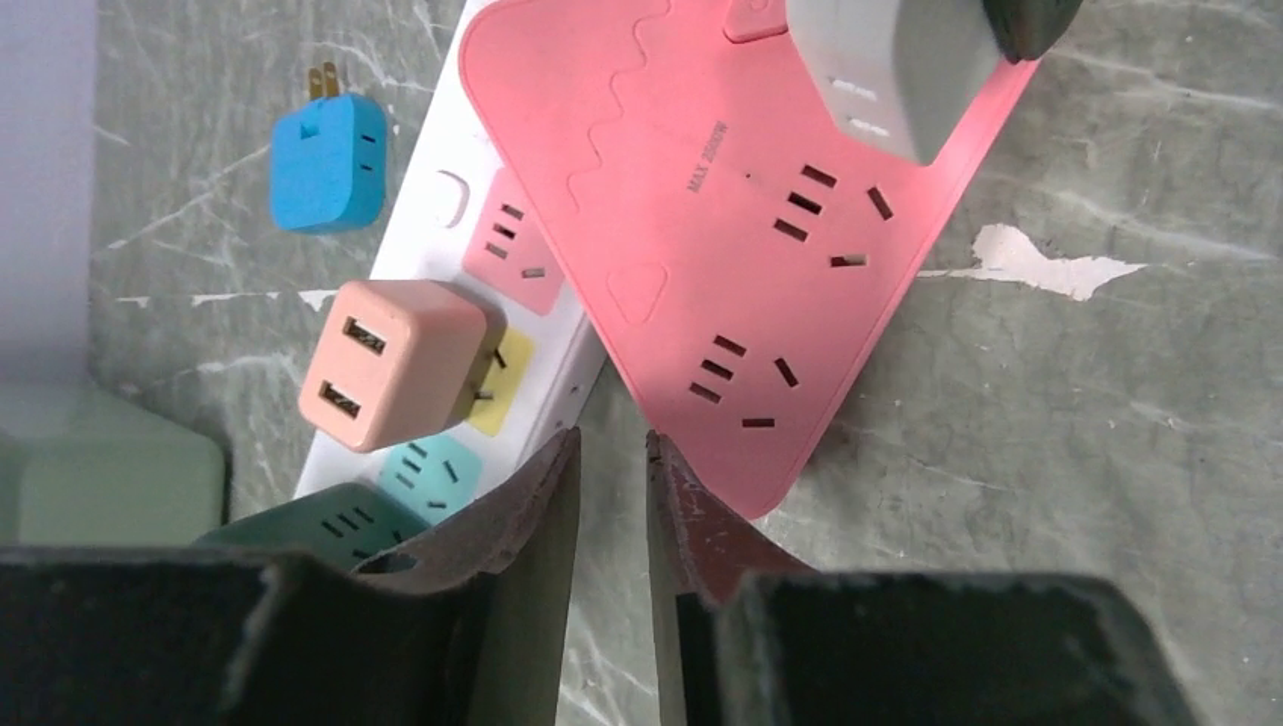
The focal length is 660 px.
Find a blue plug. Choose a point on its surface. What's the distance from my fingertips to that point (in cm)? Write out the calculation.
Where the fingertips would meet: at (613, 443), depth ≈ 14.9 cm
Blue plug: at (332, 136), depth ≈ 27.8 cm
Forward = object depth − fingertip depth = 27.8 − 14.9 = 12.9 cm
Right of the fingertips ≈ -12.6 cm
Down from the fingertips ≈ -11.6 cm
Distance = √(forward² + right² + down²) = √(12.9² + (-12.6)² + (-11.6)²) = 21.4 cm
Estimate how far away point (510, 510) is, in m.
0.096
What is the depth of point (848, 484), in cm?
17.6
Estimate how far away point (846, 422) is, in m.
0.176
